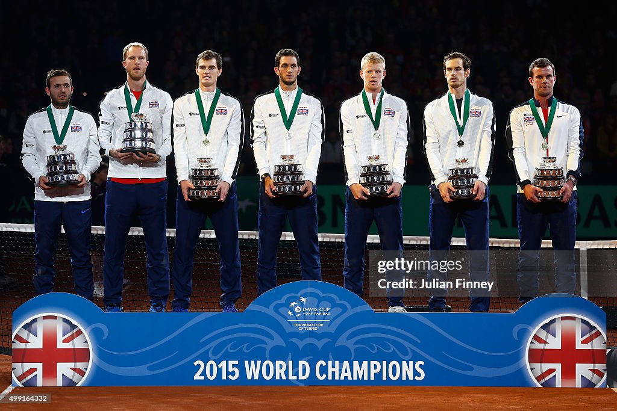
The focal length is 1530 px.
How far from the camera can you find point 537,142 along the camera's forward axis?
543 inches

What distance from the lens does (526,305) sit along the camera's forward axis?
435 inches

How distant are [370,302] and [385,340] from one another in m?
3.81

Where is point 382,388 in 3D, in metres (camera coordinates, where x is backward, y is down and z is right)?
(-11.70, 1.40, 0.56)

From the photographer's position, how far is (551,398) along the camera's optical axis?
10977mm

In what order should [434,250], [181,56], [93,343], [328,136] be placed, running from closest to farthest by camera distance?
[93,343]
[434,250]
[328,136]
[181,56]

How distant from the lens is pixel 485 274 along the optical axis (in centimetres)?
1174

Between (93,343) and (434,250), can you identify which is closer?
(93,343)

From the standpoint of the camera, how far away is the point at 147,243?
1326cm

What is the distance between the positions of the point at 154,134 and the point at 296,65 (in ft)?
4.57

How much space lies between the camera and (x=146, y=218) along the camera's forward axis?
43.4 ft

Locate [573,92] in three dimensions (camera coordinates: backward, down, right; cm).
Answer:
(-2622, -193, 455)

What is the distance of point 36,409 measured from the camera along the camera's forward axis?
10.4m

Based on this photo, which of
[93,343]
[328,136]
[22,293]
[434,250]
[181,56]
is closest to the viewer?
[93,343]

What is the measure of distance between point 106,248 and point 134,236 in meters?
11.8

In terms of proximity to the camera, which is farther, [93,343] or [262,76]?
[262,76]

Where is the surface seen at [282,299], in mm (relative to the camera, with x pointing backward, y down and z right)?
(-11062, 680, -185)

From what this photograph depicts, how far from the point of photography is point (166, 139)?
532 inches

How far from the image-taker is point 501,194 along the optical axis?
76.6 feet

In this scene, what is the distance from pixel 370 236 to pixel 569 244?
3167mm

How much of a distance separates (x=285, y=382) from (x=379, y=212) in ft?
8.97

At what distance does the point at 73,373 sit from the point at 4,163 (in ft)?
30.9

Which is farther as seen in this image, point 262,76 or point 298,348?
point 262,76
